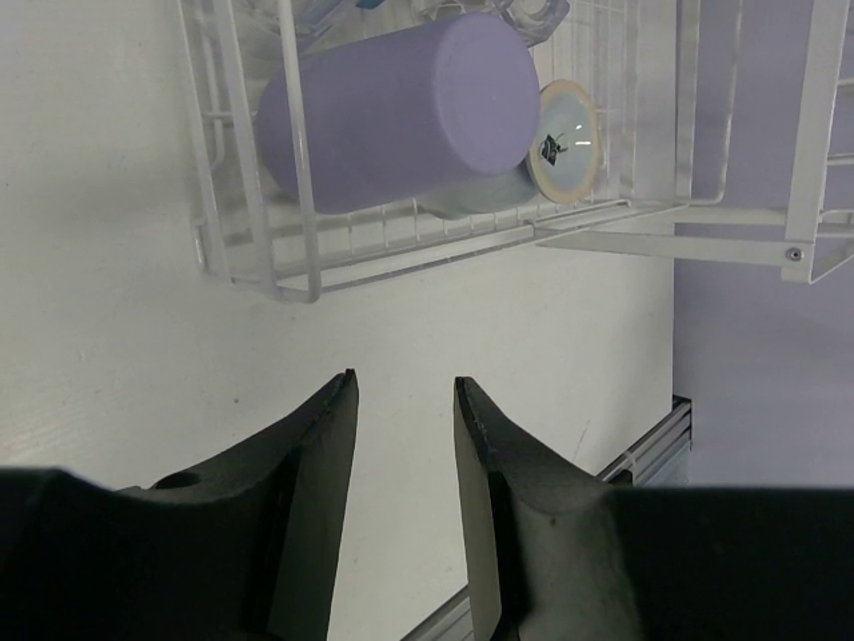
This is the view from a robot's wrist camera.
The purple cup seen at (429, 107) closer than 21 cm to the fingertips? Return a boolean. True
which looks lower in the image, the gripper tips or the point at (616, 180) The gripper tips
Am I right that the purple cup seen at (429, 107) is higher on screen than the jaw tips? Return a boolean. True
